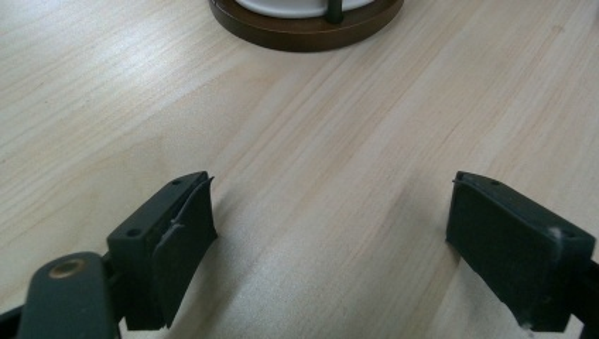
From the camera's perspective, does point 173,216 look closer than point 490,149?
Yes

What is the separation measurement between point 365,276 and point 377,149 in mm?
49

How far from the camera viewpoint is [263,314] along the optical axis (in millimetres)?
93

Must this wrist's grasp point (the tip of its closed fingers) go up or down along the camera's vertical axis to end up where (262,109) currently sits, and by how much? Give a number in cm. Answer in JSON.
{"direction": "up", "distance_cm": 3.3}

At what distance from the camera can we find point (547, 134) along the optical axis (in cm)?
12.4

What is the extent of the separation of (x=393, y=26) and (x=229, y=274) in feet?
0.47

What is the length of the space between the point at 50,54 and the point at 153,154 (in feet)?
0.28

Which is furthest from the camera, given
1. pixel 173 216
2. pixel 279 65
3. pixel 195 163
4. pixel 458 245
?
pixel 279 65

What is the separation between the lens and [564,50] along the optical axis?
0.15 meters

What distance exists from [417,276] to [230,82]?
0.11m

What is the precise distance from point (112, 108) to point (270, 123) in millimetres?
69

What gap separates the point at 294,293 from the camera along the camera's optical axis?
0.10 m

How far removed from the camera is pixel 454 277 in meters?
0.10

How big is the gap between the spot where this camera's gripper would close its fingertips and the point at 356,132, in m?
0.03

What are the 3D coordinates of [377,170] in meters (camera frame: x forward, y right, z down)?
(0.117, 0.030, 0.000)

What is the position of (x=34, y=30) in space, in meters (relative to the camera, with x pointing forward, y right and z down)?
(0.157, -0.136, -0.072)

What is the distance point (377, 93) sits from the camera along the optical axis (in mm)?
135

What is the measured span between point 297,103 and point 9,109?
0.407 feet

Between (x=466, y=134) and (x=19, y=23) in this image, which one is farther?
(x=19, y=23)

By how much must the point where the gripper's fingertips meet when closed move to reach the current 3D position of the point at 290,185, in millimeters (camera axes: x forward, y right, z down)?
(1, -13, -2)

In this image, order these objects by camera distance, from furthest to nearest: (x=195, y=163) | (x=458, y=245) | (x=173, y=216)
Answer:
(x=195, y=163)
(x=458, y=245)
(x=173, y=216)

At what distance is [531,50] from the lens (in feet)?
0.49

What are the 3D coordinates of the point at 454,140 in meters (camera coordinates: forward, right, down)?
(0.123, 0.062, -0.012)

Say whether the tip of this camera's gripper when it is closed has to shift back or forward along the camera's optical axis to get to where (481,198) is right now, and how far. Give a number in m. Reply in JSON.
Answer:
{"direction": "back", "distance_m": 0.037}

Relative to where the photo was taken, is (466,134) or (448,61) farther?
(448,61)

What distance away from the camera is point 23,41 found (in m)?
0.15

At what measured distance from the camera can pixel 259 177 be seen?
4.56 inches
